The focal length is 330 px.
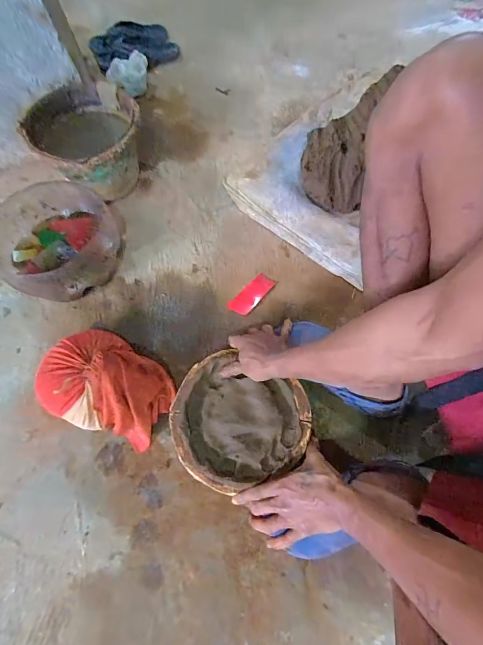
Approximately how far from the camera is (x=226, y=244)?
74.9cm

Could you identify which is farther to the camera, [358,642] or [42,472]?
[42,472]

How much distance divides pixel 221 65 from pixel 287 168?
52.4 centimetres

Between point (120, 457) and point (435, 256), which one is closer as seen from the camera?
point (435, 256)

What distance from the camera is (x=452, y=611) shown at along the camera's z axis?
260 millimetres

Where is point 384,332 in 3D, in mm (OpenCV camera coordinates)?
(145, 10, 330)

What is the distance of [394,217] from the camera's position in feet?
1.194

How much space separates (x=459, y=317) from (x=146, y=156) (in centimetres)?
85.9

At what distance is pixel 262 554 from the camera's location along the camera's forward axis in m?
0.511

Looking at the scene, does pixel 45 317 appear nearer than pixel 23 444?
No

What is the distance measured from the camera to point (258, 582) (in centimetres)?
49.5

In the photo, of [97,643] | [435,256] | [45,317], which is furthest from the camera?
[45,317]

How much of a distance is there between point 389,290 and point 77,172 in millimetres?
662

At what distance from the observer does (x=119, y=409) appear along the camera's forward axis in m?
0.546

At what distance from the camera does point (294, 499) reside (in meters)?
0.455

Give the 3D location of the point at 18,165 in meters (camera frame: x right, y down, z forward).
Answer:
(-0.600, -0.422, 0.878)

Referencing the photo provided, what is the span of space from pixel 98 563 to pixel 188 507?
153mm

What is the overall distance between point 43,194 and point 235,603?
0.837 m

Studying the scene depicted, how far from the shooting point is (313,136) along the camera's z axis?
73.5 cm

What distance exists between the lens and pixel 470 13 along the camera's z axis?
1.090m

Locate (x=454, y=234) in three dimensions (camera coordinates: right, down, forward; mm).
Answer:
(222, -91, 339)

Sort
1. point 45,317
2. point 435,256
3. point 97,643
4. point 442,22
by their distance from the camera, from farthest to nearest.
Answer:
point 442,22
point 45,317
point 97,643
point 435,256

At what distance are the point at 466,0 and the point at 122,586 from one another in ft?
6.076
